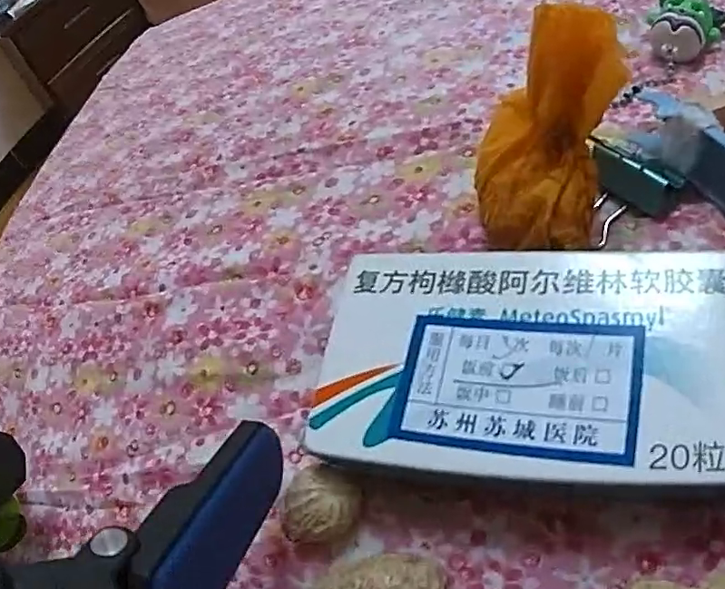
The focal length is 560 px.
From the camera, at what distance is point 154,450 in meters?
0.152

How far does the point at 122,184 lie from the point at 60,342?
0.084m

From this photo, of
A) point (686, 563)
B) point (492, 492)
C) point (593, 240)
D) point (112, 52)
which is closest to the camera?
point (686, 563)

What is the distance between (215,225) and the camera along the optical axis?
0.198m

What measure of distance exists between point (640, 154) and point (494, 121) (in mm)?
42

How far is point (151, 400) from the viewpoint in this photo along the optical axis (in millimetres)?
163

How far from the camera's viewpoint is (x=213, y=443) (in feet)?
0.478

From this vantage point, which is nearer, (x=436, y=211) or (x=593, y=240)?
(x=593, y=240)

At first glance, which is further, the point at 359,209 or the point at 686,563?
the point at 359,209

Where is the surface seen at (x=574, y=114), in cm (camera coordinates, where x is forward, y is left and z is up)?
(11.3, -4.6, 4.0)

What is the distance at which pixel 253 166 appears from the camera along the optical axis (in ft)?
0.692

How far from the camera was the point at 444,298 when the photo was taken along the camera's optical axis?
0.117 metres

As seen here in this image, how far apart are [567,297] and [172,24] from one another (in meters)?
0.376

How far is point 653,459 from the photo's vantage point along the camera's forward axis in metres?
0.083

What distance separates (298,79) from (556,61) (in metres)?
0.155

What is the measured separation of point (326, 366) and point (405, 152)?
0.294ft

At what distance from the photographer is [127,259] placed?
20.9cm

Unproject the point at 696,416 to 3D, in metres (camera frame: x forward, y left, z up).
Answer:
(0.082, -0.056, -0.022)

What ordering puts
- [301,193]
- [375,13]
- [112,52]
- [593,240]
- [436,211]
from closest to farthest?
[593,240], [436,211], [301,193], [375,13], [112,52]

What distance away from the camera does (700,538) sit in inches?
3.43

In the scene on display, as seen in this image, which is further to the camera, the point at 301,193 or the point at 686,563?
the point at 301,193

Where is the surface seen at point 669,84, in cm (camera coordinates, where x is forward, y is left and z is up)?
(15.7, -10.0, 7.1)

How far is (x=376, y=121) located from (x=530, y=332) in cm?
12.1
